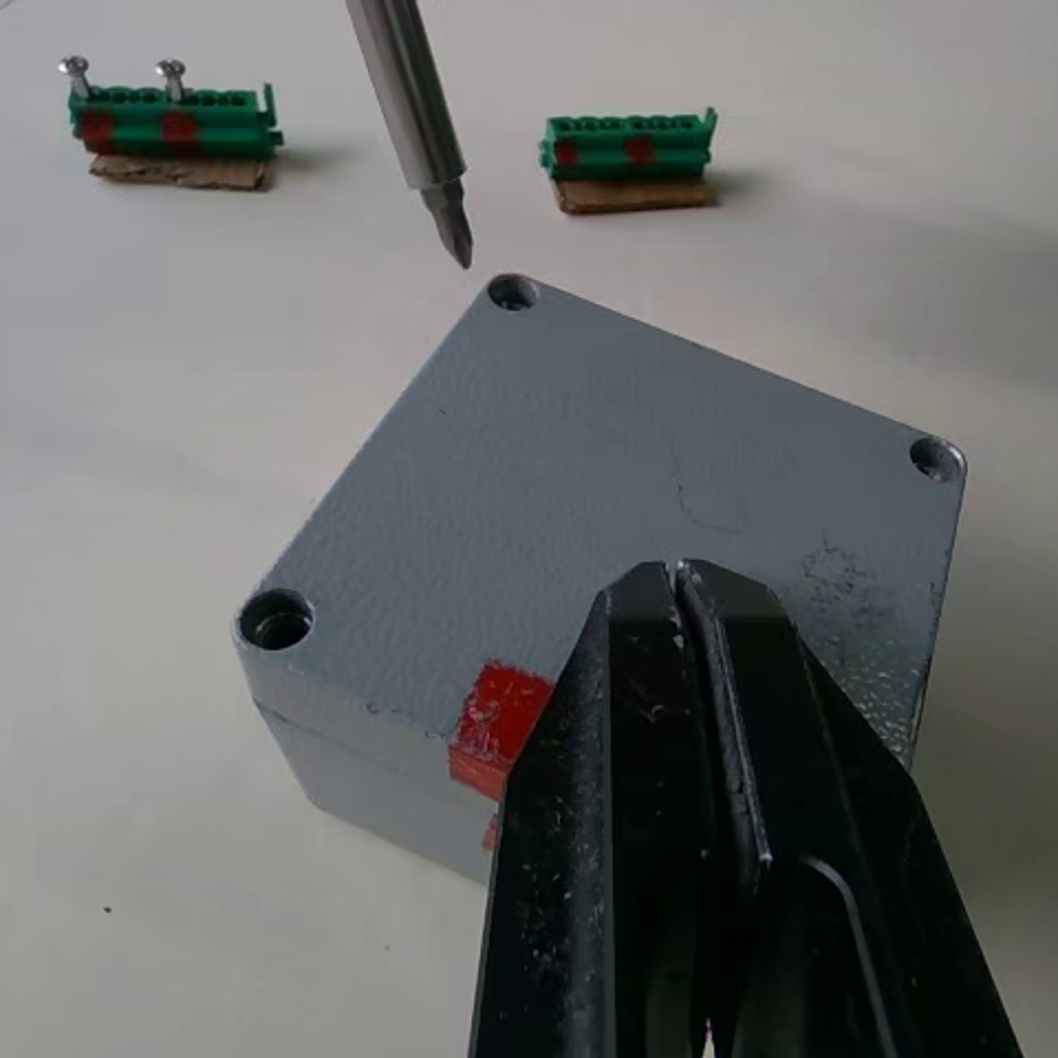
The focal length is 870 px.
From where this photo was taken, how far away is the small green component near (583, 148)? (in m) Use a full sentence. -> The camera sees the small green component near (583, 148) at a depth of 0.234 m.
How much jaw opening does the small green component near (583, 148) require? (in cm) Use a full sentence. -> The estimated width of the small green component near (583, 148) is 1.6 cm.
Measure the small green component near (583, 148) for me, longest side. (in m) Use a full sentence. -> Taking its longest dimension, the small green component near (583, 148) measures about 0.048 m.
